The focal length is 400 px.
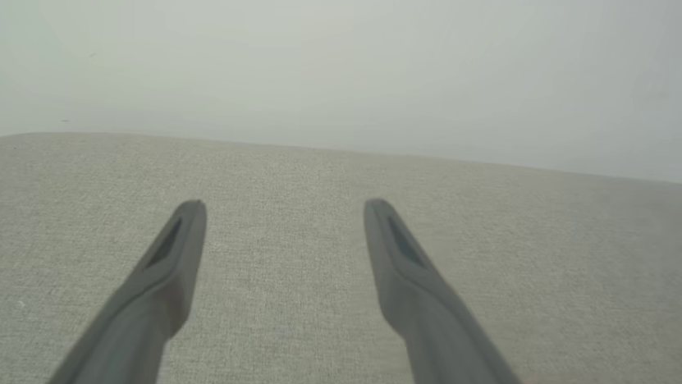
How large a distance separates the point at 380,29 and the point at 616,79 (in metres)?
0.366

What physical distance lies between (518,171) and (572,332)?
24.0 cm

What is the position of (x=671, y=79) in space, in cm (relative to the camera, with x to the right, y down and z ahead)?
(49.7, -17.1, 63.7)

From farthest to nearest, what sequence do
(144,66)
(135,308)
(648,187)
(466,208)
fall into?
(144,66)
(648,187)
(466,208)
(135,308)

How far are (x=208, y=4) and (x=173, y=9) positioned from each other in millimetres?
49

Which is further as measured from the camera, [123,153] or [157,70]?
[157,70]

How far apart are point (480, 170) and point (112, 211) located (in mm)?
374

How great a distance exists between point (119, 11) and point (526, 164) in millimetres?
667

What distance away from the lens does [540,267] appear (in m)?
0.325

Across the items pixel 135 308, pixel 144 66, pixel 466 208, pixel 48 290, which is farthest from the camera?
pixel 144 66

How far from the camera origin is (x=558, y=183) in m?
0.459

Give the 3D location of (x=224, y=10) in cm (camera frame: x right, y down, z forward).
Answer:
(-15.9, -25.0, 53.2)

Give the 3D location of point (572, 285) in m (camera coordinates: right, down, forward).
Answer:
(0.169, 0.068, 0.313)

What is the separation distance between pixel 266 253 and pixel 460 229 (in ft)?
0.548

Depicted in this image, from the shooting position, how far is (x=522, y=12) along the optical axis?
56.9 centimetres

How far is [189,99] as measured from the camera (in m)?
0.595

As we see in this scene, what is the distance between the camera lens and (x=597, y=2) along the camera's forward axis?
0.571 meters

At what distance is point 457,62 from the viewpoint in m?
0.598

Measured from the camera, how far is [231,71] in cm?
57.6

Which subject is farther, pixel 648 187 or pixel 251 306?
pixel 648 187

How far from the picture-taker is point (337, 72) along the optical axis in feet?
1.936

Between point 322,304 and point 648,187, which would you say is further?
point 648,187

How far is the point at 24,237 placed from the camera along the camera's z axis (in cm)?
27.3
